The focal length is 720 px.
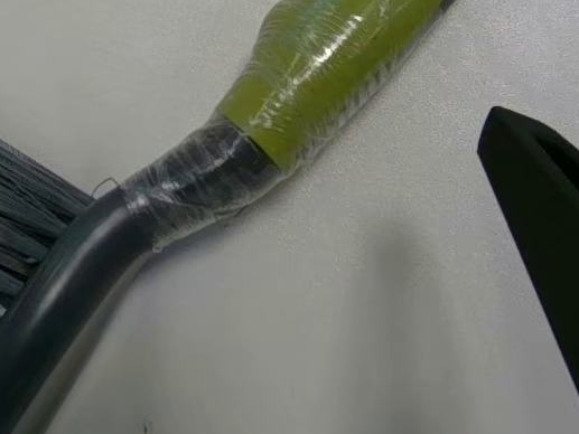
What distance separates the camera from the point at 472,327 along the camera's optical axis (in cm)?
18.0

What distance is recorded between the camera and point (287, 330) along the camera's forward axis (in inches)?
7.14

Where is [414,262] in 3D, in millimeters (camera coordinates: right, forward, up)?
(29, 180, -10)

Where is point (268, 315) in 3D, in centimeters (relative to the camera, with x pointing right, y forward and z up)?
(-0.6, 18.1, -2.4)

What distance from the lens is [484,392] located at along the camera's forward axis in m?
0.179

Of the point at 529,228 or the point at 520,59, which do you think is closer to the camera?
the point at 529,228

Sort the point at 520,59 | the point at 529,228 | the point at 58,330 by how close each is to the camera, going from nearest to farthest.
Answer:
1. the point at 529,228
2. the point at 58,330
3. the point at 520,59

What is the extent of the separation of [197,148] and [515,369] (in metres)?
0.090

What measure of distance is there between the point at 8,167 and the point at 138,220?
0.034 meters

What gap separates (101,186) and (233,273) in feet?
0.133

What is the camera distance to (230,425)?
0.182 metres

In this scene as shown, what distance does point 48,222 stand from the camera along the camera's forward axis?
158 mm

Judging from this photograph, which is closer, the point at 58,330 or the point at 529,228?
the point at 529,228

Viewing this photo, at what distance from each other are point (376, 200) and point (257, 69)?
46mm

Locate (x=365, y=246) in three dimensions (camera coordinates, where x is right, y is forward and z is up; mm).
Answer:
(17, 180, -7)

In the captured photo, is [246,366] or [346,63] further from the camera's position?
[246,366]

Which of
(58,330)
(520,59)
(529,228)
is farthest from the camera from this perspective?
(520,59)

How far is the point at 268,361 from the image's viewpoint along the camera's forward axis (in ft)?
0.595

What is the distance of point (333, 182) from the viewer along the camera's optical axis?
0.181m

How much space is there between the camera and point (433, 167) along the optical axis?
0.180m

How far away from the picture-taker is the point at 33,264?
158 millimetres

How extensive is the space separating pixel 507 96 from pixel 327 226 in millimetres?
52
